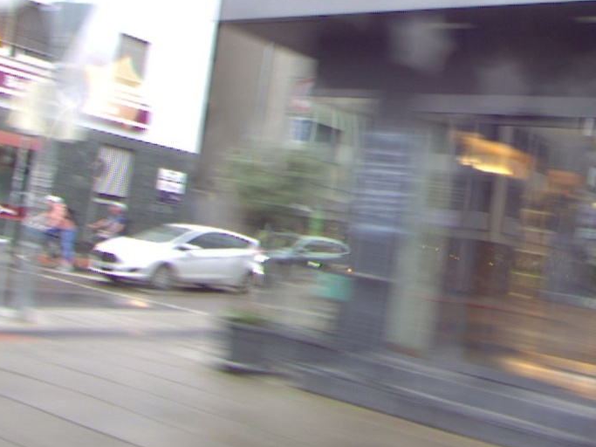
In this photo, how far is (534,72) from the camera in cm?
749

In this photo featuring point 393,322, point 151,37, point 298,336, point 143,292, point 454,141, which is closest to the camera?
point 393,322

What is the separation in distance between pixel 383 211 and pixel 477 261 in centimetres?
287

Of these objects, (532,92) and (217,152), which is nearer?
(532,92)

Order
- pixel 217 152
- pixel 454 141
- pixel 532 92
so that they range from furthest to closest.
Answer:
pixel 217 152, pixel 454 141, pixel 532 92

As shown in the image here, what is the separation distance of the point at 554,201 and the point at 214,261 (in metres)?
10.1

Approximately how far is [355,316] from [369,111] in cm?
201

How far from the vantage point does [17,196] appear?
24679mm

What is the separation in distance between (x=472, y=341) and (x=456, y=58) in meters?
4.29

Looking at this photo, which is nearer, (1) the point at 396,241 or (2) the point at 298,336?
(1) the point at 396,241

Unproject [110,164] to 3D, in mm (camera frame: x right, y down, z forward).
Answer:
(-5603, -1735, 29014)

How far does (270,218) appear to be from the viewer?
27.7 feet

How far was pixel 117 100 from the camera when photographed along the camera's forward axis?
28.6 m

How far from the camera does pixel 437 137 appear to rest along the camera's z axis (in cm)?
848

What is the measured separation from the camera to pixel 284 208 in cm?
819

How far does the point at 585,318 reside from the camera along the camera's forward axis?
8.46m

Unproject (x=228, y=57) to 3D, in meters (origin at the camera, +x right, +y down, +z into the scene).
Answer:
(-2.47, -6.09, 34.77)

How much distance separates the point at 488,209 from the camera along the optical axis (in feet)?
36.3

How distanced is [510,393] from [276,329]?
2.64 metres

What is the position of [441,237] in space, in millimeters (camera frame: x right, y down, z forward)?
(1702, 160, 10192)

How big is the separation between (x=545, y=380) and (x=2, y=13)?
18.4 feet

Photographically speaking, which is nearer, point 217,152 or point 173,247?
point 173,247

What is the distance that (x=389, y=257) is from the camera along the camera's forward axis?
27.9ft
